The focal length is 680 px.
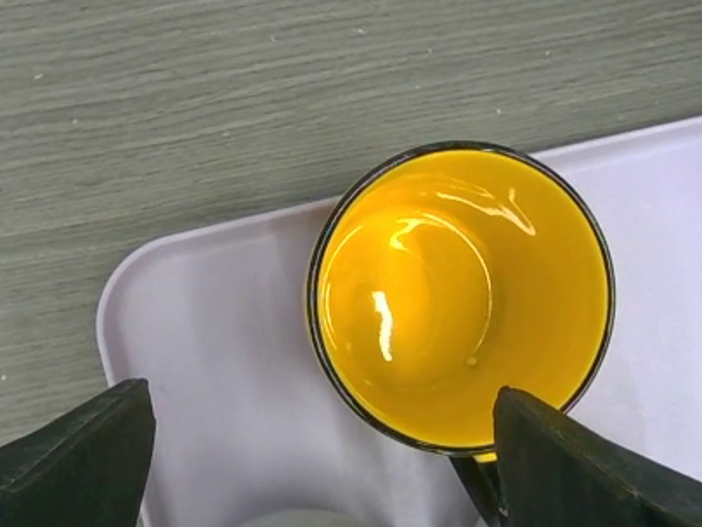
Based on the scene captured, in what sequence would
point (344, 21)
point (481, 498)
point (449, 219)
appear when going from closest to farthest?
point (481, 498) < point (449, 219) < point (344, 21)

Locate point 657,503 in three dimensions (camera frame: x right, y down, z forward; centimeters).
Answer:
(3.7, 2.9, 8.1)

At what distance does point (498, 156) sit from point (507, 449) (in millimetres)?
89

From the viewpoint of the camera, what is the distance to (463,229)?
0.856ft

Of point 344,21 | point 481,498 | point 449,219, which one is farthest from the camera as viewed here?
point 344,21

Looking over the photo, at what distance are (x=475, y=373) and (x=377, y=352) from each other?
39 mm

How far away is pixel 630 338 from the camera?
0.286m

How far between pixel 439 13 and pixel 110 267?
0.551 ft

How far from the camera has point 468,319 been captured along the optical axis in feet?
0.874

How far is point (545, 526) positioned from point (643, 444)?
0.649 feet

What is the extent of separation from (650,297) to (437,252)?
0.097 meters

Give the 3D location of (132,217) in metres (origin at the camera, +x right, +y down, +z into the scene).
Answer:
(-0.085, -0.018, 0.264)

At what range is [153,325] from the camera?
0.853 feet

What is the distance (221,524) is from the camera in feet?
0.845

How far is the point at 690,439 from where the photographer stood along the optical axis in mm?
287

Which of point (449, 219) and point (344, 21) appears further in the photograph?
point (344, 21)

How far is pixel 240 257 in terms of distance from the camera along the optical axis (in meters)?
0.267

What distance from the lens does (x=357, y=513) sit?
0.870 ft

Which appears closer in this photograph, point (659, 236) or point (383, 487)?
point (383, 487)

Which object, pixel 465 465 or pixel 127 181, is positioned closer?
pixel 465 465

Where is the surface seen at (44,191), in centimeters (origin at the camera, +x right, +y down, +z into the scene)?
(-11.8, -2.8, 26.1)

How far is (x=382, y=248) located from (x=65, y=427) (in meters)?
0.170

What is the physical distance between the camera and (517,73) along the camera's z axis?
0.290 metres
